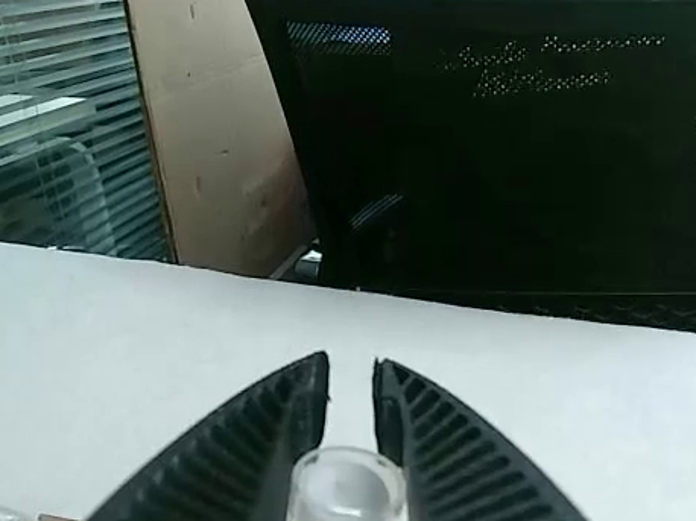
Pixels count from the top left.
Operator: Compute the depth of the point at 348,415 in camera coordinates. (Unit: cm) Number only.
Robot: 35
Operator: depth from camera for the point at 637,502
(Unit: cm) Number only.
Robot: 30
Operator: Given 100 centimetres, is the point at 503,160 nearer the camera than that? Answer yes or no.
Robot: Yes.
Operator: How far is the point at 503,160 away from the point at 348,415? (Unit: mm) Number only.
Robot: 264
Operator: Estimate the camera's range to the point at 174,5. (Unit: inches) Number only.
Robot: 39
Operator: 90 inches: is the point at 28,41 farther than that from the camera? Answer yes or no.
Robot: No.
